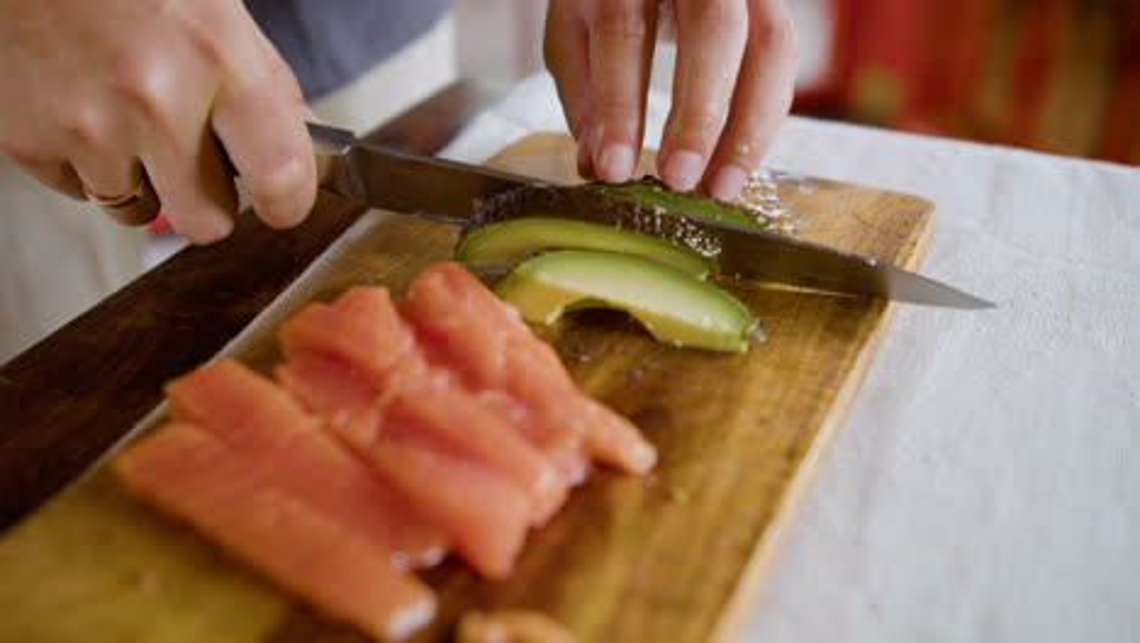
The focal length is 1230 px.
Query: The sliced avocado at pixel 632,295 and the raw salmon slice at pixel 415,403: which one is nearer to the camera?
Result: The raw salmon slice.
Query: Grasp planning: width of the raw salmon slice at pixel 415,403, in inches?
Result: 1.0 in.
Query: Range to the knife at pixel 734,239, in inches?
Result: 14.9 in.
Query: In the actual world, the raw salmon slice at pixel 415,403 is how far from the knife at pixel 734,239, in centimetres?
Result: 12.0 cm.
